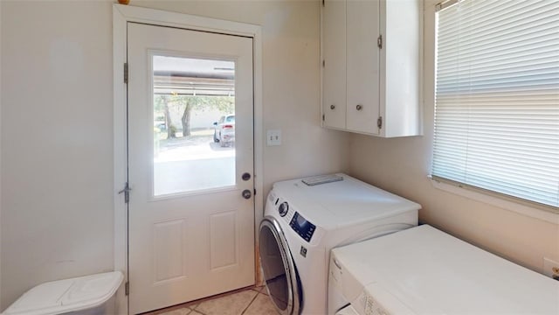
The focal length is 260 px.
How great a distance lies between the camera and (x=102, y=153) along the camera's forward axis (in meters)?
1.61

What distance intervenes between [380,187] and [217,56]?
5.04 feet

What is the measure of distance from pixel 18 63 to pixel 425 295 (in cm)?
223

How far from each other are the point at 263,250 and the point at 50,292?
1.23m

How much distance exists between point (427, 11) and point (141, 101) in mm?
1809

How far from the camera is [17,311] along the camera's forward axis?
1306mm

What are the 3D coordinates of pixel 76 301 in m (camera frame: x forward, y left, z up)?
(1.39, 1.08, -0.76)

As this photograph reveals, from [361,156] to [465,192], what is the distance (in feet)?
2.91

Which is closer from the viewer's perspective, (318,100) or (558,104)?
(558,104)

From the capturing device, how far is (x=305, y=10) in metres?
2.07

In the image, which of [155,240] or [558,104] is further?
[155,240]

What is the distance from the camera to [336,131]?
2.28 m

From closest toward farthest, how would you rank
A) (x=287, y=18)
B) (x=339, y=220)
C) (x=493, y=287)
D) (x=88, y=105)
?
(x=493, y=287) < (x=339, y=220) < (x=88, y=105) < (x=287, y=18)

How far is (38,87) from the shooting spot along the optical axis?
4.83 ft

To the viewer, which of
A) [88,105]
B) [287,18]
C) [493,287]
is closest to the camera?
[493,287]

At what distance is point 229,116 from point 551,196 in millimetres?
1748

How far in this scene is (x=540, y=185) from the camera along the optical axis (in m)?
1.10

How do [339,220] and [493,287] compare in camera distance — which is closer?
[493,287]

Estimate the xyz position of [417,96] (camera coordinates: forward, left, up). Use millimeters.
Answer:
(1595, -835, 368)

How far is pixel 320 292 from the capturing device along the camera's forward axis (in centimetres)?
128

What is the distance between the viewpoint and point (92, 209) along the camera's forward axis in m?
1.62

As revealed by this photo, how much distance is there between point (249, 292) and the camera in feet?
6.60

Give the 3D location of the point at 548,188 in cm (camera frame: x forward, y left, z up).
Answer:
(108, -110, -13)
